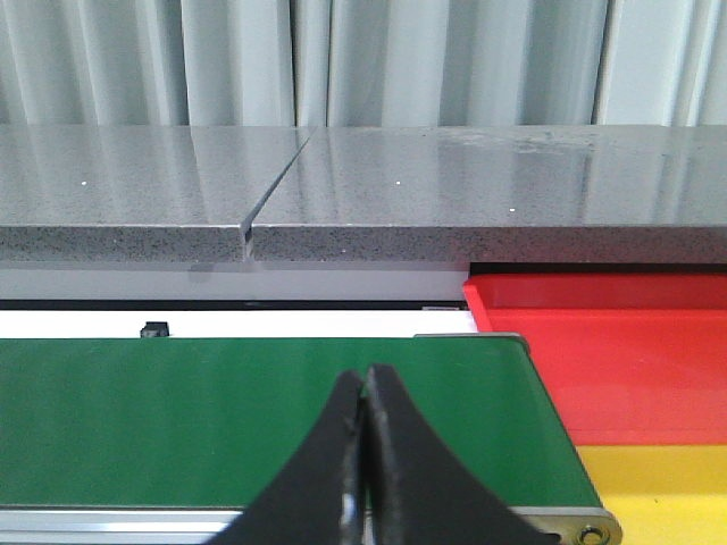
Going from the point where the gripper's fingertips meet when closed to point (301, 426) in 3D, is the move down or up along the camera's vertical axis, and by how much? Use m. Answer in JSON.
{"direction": "down", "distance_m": 0.059}

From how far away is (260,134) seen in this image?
1.019 m

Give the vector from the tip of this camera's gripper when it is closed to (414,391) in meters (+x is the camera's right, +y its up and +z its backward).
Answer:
(0.029, -0.046, -0.216)

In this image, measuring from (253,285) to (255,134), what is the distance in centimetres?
51.6

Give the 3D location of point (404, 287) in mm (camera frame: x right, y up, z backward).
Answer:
(46, -29, -574)

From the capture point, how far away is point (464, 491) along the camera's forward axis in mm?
70

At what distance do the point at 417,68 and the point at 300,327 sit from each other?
2.287ft

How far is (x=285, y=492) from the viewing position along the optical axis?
7.1 cm

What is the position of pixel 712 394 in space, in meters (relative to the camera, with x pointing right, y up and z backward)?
(0.276, -0.106, -0.442)

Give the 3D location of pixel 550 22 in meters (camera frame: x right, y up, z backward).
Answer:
(0.351, 0.438, -1.041)

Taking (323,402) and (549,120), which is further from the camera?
(549,120)

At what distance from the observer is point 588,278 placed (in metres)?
0.557

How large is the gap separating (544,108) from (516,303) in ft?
2.204

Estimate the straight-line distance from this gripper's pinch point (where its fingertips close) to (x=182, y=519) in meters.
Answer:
0.182

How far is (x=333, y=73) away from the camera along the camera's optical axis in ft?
3.439

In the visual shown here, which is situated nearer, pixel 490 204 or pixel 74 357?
pixel 74 357

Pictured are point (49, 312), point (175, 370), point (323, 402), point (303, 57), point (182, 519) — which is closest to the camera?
point (182, 519)

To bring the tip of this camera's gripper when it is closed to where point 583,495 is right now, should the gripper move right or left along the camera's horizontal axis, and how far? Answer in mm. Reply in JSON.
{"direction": "right", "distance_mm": 99}

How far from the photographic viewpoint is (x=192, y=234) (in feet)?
1.775

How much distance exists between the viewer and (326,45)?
1039 millimetres

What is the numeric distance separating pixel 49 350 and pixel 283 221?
235 mm

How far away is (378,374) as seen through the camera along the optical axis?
11.0 centimetres

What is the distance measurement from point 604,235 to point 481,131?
54.3cm

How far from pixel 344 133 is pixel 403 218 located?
1.694 feet

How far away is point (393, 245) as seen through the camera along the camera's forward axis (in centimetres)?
54.1

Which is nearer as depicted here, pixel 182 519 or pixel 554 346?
pixel 182 519

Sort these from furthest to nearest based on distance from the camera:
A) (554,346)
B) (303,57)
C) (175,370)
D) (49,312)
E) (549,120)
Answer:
(549,120), (303,57), (49,312), (554,346), (175,370)
